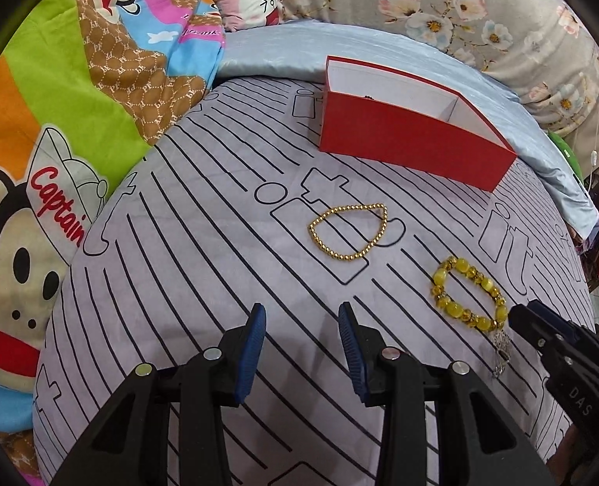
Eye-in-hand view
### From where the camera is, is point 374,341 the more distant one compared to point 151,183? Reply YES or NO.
NO

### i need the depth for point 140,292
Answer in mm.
The camera is 133 mm from point 140,292.

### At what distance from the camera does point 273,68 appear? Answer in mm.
About 313 mm from the camera.

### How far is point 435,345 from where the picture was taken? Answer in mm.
Roughly 130 mm from the viewpoint.

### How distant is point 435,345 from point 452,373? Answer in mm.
Estimated: 83 mm.

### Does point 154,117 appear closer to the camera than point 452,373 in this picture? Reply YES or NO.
NO

